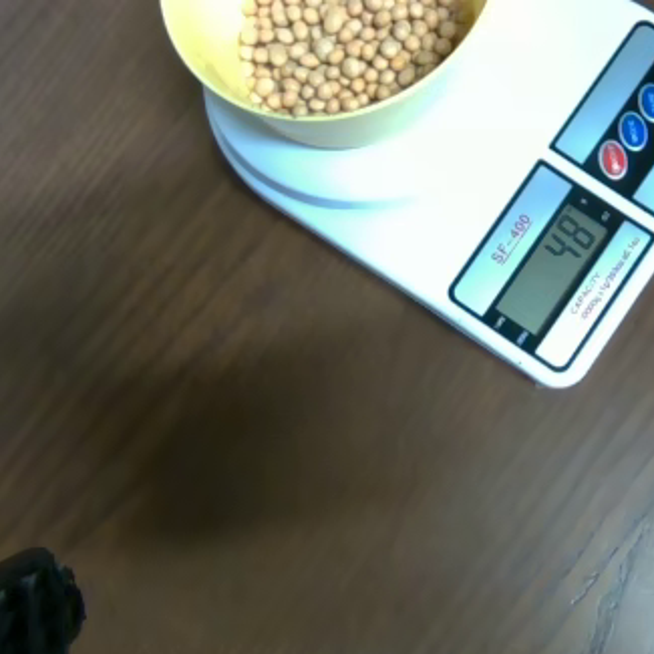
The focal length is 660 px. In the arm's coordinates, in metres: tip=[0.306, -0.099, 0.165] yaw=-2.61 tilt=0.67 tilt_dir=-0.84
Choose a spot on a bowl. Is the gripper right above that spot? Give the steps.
Bowl: pixel (327, 131)
Where the gripper would land: (449, 534)
Offset right in the image ≈ -0.037 m
Offset up in the image ≈ 0.138 m
Image right, in the arm's axes = (cos(yaw), sin(yaw)) = (cos(-2.61), sin(-2.61)) = (-0.862, -0.507)
Image up, in the arm's axes = (-sin(yaw), cos(yaw)) = (0.507, -0.862)
Move = offset right · image right + offset up · image up = -0.037 · (-0.862, -0.507) + 0.138 · (0.507, -0.862) = (0.102, -0.100) m
Target = tip + move = (0.306, -0.099) + (0.102, -0.100) = (0.408, -0.199) m
Distance to move = √(0.102² + (-0.100)²) = 0.143 m
Lined up (within 0.02 m)? 0.143 ≥ 0.02, so no
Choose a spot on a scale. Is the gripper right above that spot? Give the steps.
Scale: pixel (514, 210)
Where the gripper would land: (449, 534)
Offset right in the image ≈ 0.027 m
Offset up in the image ≈ 0.125 m
Image right, in the arm's axes = (cos(yaw), sin(yaw)) = (cos(-2.61), sin(-2.61)) = (-0.862, -0.507)
Image up, in the arm's axes = (-sin(yaw), cos(yaw)) = (0.507, -0.862)
Move = offset right · image right + offset up · image up = 0.027 · (-0.862, -0.507) + 0.125 · (0.507, -0.862) = (0.040, -0.121) m
Target = tip + move = (0.306, -0.099) + (0.040, -0.121) = (0.346, -0.220) m
Distance to move = √(0.040² + (-0.121)²) = 0.127 m
Lined up (within 0.02 m)? 0.127 ≥ 0.02, so no
